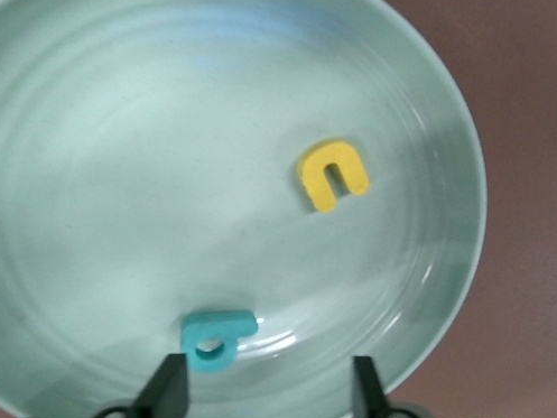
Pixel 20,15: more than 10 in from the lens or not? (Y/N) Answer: N
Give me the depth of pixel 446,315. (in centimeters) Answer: Approximately 17.3 cm.
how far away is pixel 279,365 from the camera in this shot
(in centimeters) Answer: About 19.8 cm.
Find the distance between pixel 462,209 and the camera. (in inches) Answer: I'd say 6.2 in.
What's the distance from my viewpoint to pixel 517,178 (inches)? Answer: About 7.1 in.
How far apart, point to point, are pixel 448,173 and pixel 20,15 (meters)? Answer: Estimated: 0.141 m.
